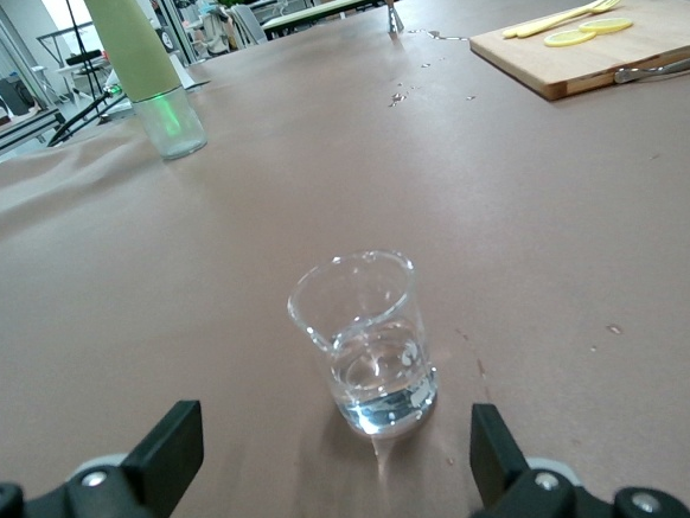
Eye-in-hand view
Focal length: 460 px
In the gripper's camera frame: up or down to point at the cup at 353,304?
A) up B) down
A
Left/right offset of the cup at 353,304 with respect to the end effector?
2mm to the right.
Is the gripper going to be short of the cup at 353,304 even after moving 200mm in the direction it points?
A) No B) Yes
A
